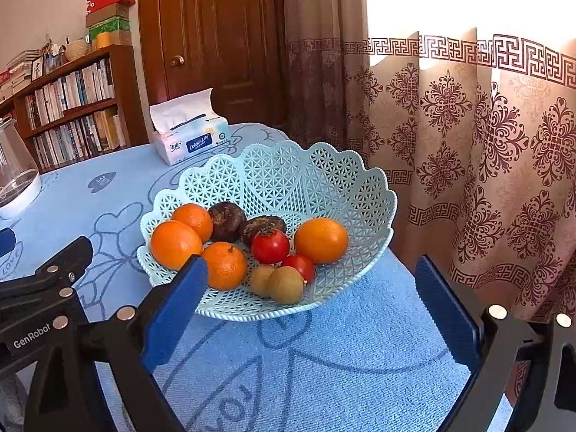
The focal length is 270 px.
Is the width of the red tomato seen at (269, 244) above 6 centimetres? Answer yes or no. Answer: No.
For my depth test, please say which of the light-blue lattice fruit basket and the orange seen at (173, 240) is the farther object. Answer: The light-blue lattice fruit basket.
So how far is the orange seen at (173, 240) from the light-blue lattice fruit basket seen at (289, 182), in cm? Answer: About 15.3 centimetres.
